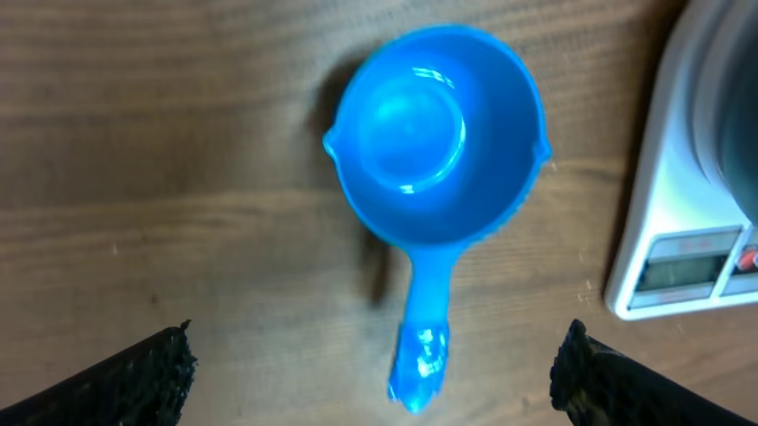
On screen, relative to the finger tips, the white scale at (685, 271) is higher.
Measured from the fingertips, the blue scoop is 12.3 cm away.
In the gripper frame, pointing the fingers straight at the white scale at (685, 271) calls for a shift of 19.2 cm to the right and 6.6 cm down.
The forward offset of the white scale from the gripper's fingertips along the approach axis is 12.9 cm.
